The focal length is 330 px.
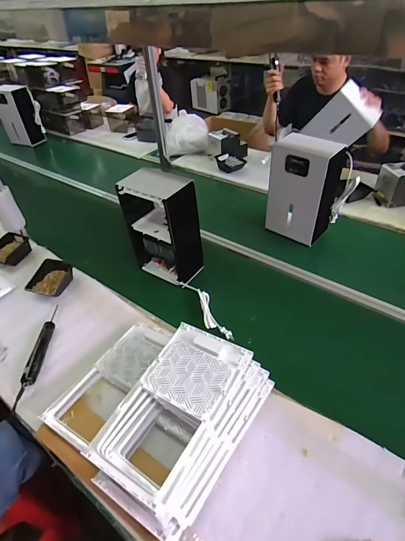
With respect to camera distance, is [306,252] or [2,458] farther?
[306,252]

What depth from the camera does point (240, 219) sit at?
152.5 centimetres

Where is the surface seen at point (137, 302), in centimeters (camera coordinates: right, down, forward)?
(-22.3, 11.0, 112.0)

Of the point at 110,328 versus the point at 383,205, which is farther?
the point at 383,205

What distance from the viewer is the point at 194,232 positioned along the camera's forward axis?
1.04 m

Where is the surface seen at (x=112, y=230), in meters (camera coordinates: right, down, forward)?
(-0.474, -0.212, 1.735)

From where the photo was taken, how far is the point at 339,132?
1422 mm

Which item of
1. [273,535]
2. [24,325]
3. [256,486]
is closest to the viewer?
[273,535]

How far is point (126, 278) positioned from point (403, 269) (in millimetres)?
1152

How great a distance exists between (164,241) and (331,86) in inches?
51.59

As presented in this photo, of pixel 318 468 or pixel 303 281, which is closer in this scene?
pixel 318 468

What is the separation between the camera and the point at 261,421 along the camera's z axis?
2.486 ft

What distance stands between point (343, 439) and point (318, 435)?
0.05 meters

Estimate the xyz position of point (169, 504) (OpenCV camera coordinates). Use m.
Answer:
(-0.057, 0.404, 0.567)

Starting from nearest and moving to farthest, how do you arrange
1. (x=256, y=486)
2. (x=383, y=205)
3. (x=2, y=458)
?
(x=256, y=486) < (x=2, y=458) < (x=383, y=205)

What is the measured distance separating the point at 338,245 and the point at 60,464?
4.331 feet

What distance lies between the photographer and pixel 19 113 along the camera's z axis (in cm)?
223.5

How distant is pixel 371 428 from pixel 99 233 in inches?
61.82

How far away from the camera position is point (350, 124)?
1.37m

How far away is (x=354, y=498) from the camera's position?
0.65 metres

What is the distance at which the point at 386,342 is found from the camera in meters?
1.09

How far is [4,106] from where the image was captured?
219.2cm

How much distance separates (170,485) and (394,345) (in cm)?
85.7
